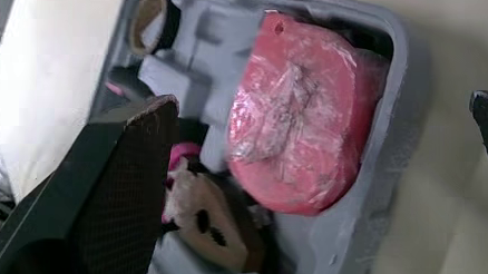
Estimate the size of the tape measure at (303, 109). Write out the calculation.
Physical size: about 5.7 cm
Edge pixels: (269, 208), (332, 31)
Size in pixels = sqrt((332 - 269)^2 + (208 - 31)^2) = 188 px
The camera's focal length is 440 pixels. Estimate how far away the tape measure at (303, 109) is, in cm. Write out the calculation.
Depth = focal length * physical size / size in pixels = 440 * 5.7 / 188 = 13.3 cm
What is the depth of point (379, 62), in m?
0.121
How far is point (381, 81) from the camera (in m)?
0.118
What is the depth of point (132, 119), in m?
0.075
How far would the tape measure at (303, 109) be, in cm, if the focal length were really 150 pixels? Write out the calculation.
Depth = focal length * physical size / size in pixels = 150 * 5.7 / 188 = 4.5 cm
